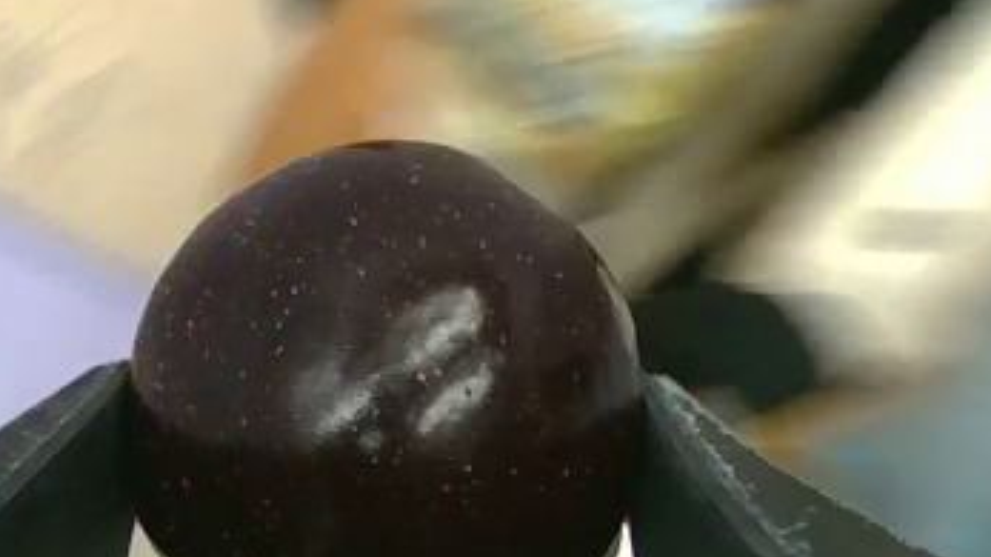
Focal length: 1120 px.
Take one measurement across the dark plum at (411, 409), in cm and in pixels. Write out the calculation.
Actual size ≈ 5.9 cm
Edge pixels: (135, 409), (641, 409)
Size in pixels = 641 - 135 = 506 px
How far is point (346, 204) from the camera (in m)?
0.132
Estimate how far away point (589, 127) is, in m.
0.354
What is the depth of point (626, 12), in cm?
33.4
